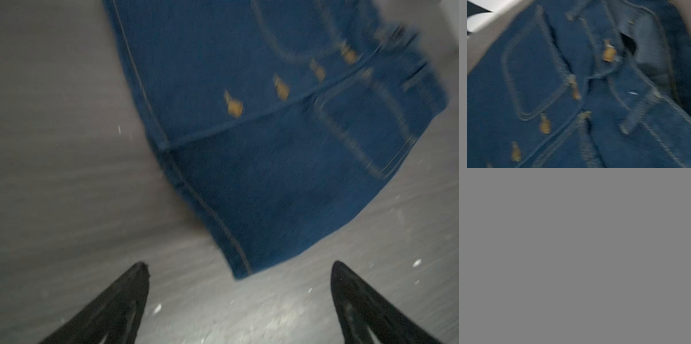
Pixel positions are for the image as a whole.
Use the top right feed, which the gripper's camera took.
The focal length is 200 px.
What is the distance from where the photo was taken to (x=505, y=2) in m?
0.471

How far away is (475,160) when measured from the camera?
44.3cm

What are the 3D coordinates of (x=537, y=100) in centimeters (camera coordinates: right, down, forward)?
(-6.0, 2.3, 35.0)

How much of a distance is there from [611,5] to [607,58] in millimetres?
67

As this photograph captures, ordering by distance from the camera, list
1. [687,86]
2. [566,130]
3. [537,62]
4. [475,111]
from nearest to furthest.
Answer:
[687,86] < [566,130] < [537,62] < [475,111]

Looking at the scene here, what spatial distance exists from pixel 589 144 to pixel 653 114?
0.348 ft

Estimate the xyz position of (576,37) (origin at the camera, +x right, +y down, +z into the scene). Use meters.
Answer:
(-0.001, -0.061, 0.293)

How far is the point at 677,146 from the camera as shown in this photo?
0.173 metres

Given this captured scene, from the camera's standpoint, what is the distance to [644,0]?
236 mm

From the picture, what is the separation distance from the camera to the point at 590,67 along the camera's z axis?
26.8 cm

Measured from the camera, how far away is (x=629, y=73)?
0.697 feet

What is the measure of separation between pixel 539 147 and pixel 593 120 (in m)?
0.115

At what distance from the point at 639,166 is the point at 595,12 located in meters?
0.183

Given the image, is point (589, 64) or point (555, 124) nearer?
point (589, 64)

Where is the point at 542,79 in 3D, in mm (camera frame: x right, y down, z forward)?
(-51, -7, 344)

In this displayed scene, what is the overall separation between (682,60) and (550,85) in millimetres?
201

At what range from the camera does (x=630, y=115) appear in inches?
8.26

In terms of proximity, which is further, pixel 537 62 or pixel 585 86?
pixel 537 62

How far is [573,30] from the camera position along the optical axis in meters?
0.298

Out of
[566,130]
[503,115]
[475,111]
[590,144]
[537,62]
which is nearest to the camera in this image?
[590,144]

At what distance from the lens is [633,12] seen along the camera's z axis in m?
0.234

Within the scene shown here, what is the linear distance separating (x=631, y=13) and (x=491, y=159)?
0.337m

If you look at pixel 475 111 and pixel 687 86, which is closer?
pixel 687 86
